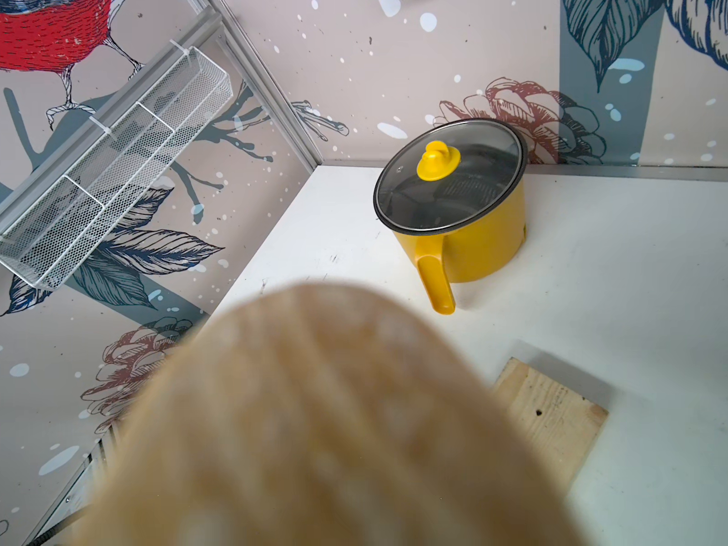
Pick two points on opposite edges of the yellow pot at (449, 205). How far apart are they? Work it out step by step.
Real size ≈ 18.7 cm
Opposite edges: (424, 134), (503, 265)
Apparent size = √((503 - 424)² + (265 - 134)²) = 153 px
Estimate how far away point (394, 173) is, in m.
0.407
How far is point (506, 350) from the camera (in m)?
0.344
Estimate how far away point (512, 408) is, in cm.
28.1
